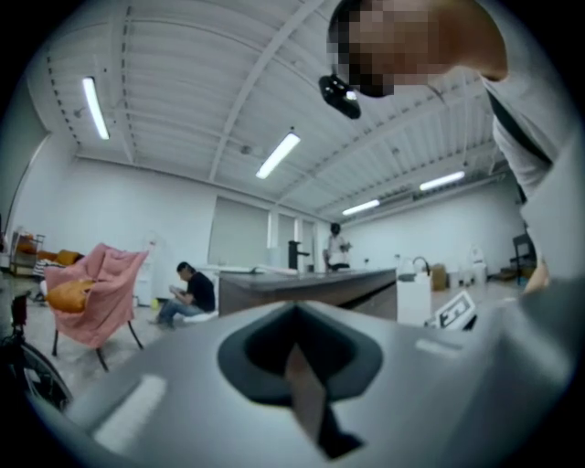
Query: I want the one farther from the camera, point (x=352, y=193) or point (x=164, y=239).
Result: point (x=352, y=193)
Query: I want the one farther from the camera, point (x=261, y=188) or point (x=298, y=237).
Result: point (x=298, y=237)
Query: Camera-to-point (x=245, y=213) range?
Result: 3.41 metres
